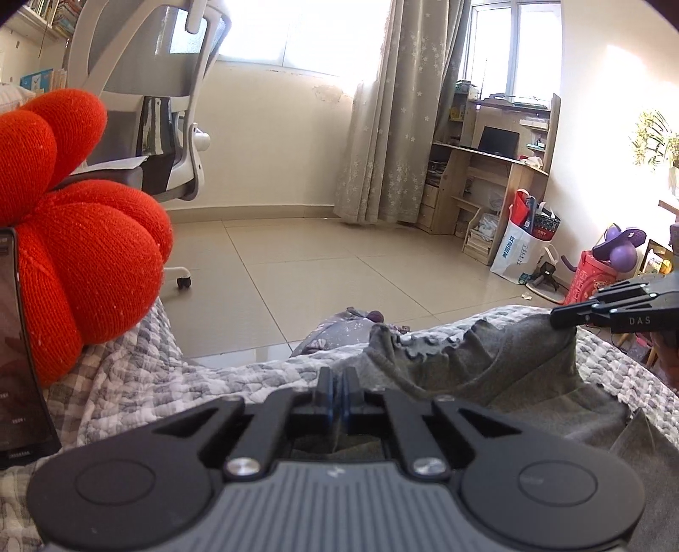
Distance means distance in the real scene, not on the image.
As the crow flies, the spot at pixel (434,256) to the spot at pixel (267,375) is 181 cm.
From the lens, the spot at pixel (267,375) is about 25 cm away.
From the viewpoint of this photo, the spot at pixel (444,251) is 202 cm away.
The distance between the lens and the spot at pixel (119,528) is 3 cm.
